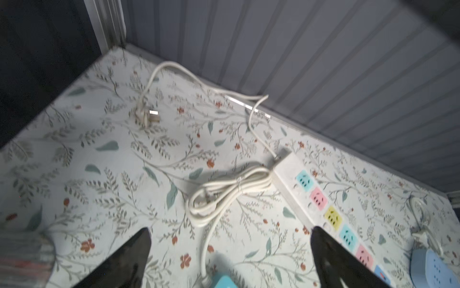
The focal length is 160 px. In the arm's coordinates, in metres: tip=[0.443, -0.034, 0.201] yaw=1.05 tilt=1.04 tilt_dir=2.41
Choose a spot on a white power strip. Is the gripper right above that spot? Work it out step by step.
White power strip: at (297, 185)
Where the gripper would land: (188, 244)
Error right in the picture ≈ 0.204 m
Error up in the picture ≈ 0.096 m
Picture right, in the arm's axes = (cos(yaw), sin(yaw)) = (cos(1.05), sin(1.05)) = (0.498, 0.867)
Picture up, in the arm's axes = (-sin(yaw), cos(yaw)) = (-0.867, 0.498)
Move = error right × picture right + error up × picture up = 0.204 × (0.498, 0.867) + 0.096 × (-0.867, 0.498) = (0.018, 0.225) m
New position = tip + move = (0.443, -0.034) + (0.018, 0.225) = (0.461, 0.191) m
Length of the move = √(0.018² + 0.225²) = 0.226 m
Lined up (within 0.02 m)? 0.226 ≥ 0.02, so no
